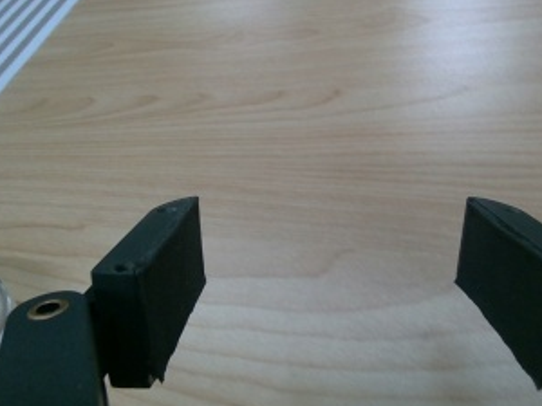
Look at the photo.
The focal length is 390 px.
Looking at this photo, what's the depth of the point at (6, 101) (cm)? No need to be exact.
30

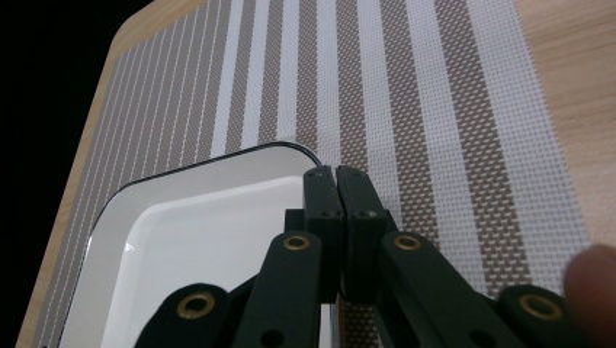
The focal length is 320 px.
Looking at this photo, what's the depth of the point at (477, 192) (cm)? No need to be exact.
10

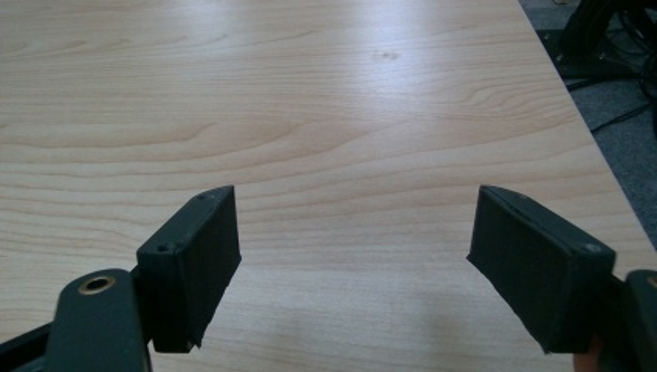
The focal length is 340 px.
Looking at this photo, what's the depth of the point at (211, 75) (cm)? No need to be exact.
22

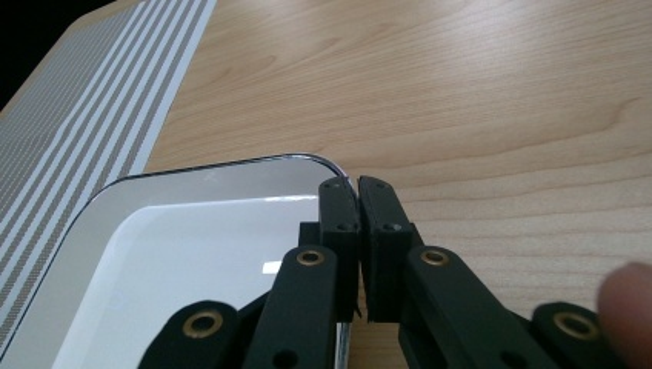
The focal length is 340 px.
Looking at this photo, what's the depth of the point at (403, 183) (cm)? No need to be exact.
15

